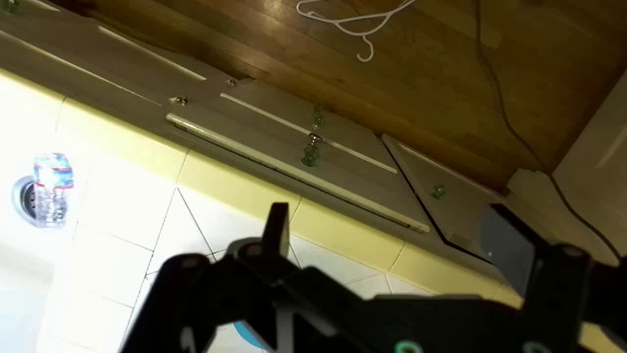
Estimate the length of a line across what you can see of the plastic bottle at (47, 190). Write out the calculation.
True size ≈ 4.7 cm
Edges: (34, 191), (68, 189)
Apparent size = √((68 - 34)² + (191 - 189)²) = 34 px
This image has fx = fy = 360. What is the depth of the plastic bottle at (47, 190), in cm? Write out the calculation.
Distance = focal length · true size / apparent size = 360 · 4.7 / 34 = 49.8 cm
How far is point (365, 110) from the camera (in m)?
1.308
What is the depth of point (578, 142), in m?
1.288
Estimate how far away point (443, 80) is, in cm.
126.5
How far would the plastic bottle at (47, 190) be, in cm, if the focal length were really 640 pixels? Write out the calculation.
Distance = focal length · true size / apparent size = 640 · 4.7 / 34 = 88.5 cm
